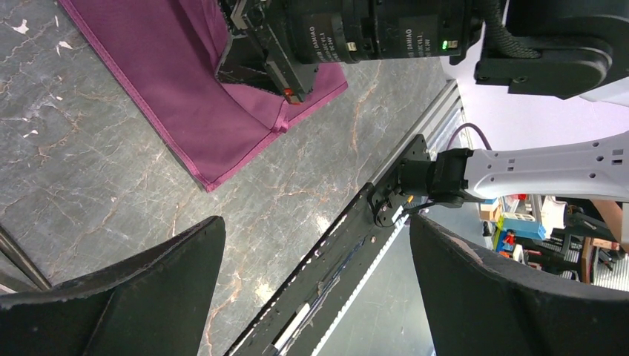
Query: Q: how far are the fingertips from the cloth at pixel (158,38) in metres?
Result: roughly 0.257 metres
